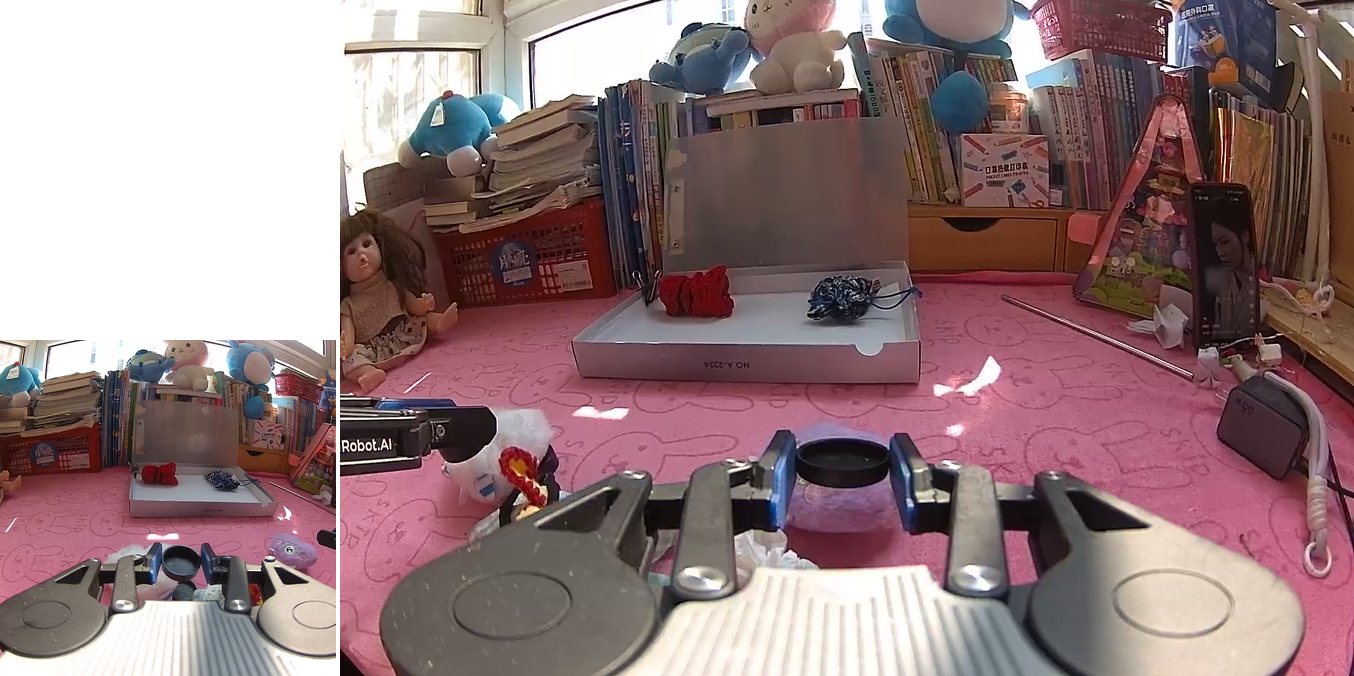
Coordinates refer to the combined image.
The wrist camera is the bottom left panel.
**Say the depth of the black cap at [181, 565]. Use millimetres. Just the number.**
150

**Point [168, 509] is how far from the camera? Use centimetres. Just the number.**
33.6

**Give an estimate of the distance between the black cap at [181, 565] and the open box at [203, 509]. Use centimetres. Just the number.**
20.3

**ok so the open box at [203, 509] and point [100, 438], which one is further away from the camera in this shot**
point [100, 438]

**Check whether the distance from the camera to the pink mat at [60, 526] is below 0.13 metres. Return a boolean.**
False

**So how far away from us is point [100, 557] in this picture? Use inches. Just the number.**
9.9

